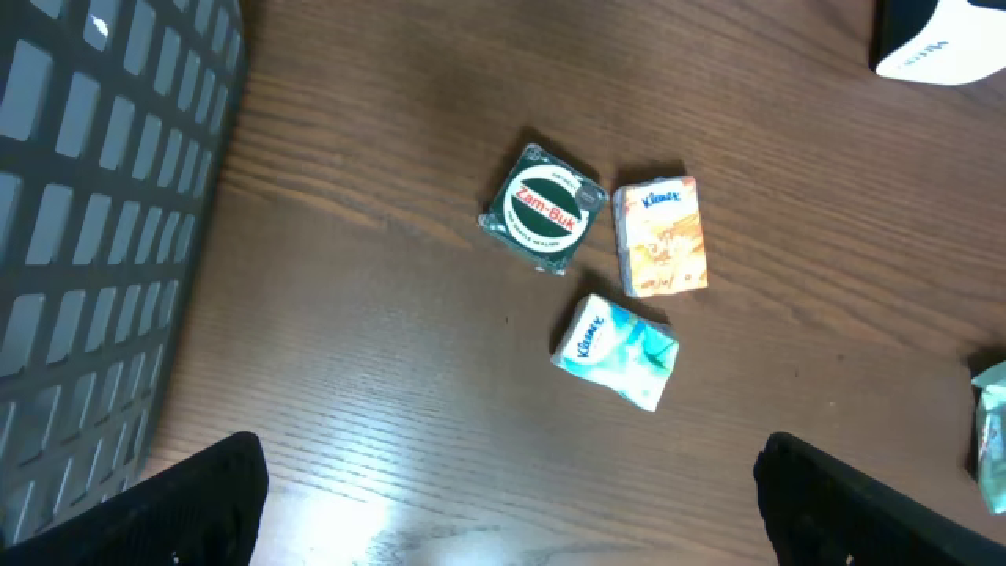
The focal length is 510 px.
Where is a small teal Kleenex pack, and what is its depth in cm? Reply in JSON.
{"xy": [616, 351], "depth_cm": 32.2}
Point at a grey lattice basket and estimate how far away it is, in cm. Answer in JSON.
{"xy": [123, 68], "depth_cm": 17.8}
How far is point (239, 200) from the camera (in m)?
0.321
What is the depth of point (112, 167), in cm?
18.7
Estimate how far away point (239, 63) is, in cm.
29.4
